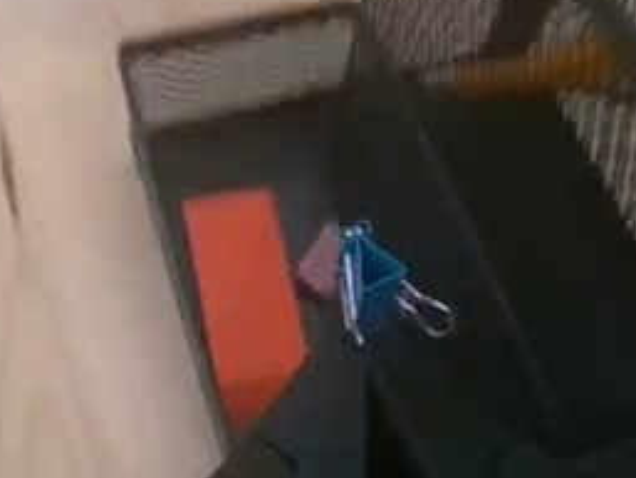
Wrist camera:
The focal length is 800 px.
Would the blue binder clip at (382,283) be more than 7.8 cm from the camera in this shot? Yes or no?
Yes.
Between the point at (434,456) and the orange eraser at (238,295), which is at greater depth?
The orange eraser at (238,295).
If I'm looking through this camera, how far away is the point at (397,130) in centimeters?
Around 16.9 cm.
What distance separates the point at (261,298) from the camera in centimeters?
Around 17.1 cm.
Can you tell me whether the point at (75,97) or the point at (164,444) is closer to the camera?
The point at (164,444).
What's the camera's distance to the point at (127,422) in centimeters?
Around 16.6 cm.
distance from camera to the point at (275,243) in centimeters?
Around 17.6 cm.
